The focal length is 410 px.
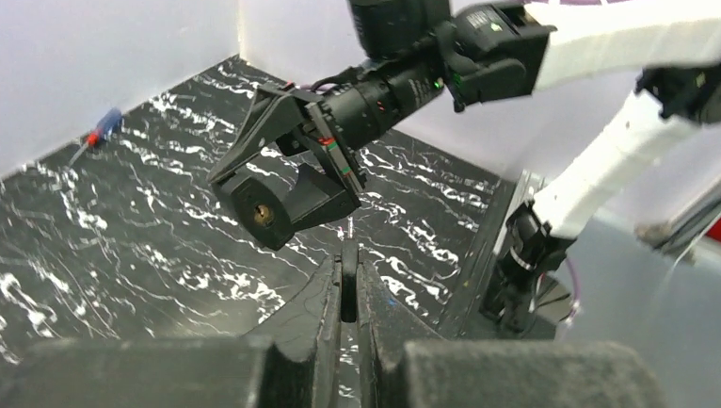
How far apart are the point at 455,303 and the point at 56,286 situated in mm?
560

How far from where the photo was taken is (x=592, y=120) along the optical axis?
2.437 feet

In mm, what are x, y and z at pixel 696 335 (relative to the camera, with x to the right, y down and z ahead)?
(547, 214, 654)

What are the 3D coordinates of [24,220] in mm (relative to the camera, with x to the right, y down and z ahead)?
(-498, 25, 588)

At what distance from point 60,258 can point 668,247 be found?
103.0 centimetres

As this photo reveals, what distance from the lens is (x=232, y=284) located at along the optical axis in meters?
0.576

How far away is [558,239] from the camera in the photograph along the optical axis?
55.3cm

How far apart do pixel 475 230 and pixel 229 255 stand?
0.428 metres

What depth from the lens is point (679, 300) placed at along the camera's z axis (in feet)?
2.297

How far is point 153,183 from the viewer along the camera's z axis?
683 millimetres

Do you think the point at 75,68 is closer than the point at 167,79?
Yes

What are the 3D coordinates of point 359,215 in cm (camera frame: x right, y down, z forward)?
(-0.3, 2.0, 71.2)

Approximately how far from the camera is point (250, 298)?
565 mm

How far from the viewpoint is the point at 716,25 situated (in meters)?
0.347

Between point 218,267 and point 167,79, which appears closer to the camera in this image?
point 218,267

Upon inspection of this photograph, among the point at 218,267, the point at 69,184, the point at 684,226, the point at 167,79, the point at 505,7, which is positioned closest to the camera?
the point at 505,7

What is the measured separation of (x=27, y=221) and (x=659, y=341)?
983 mm

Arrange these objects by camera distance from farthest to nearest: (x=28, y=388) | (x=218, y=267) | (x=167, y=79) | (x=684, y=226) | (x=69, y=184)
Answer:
(x=167, y=79)
(x=684, y=226)
(x=69, y=184)
(x=218, y=267)
(x=28, y=388)

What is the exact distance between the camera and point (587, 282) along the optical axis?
694mm

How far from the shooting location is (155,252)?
58.9 centimetres

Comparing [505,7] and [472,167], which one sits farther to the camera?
[472,167]

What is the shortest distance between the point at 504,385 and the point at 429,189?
769 mm

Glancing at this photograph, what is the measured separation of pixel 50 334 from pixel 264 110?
415mm
